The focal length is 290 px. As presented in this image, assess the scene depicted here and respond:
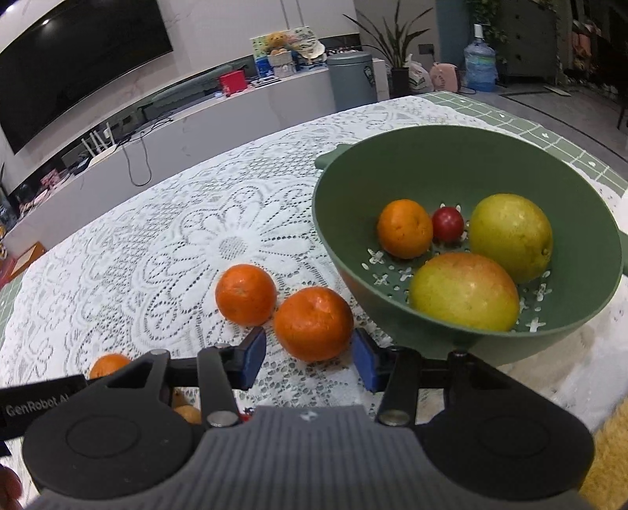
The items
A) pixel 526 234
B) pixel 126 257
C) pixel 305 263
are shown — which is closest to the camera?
pixel 526 234

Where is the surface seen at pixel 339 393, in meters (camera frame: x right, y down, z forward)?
(0.018, 0.078, 0.166)

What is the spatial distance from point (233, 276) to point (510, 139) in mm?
241

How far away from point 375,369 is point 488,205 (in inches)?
5.66

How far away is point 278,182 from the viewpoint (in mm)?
352

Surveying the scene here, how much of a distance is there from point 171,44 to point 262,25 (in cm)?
55.8

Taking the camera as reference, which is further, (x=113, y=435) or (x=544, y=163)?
(x=544, y=163)

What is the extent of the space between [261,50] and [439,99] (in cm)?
143.0

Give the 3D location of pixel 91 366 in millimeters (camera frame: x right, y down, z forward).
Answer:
(-207, 97, 211)

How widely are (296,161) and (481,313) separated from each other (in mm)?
322

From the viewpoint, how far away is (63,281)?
12.69 inches

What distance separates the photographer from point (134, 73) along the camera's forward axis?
1206 mm

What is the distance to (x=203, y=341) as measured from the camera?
0.210 metres

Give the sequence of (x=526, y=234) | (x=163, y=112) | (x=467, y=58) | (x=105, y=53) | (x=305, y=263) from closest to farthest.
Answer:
(x=526, y=234) < (x=305, y=263) < (x=105, y=53) < (x=163, y=112) < (x=467, y=58)

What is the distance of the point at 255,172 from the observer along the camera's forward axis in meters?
0.385

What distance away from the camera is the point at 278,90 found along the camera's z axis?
4.665 feet

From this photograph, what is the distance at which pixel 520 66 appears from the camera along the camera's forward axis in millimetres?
1687

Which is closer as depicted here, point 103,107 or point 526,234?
point 526,234

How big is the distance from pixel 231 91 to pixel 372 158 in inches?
62.51

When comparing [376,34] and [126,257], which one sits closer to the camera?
[126,257]

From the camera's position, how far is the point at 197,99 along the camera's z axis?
5.006ft

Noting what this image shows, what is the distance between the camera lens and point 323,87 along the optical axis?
1.488 metres

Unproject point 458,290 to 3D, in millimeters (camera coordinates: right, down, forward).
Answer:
(75, 13, 134)
